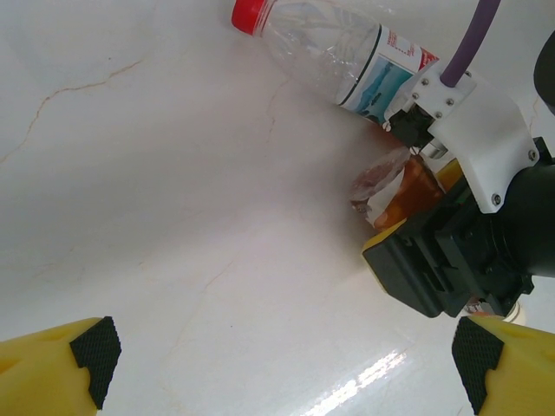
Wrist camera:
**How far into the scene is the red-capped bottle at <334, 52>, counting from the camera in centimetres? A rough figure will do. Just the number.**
25

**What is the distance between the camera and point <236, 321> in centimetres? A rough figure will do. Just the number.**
23

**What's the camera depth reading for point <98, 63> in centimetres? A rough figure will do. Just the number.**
24

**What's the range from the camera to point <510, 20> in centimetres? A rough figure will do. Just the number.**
37

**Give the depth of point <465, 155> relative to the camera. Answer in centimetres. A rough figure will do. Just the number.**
16

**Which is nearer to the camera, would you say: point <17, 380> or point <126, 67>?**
point <17, 380>

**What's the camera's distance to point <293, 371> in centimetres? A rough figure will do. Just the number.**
23

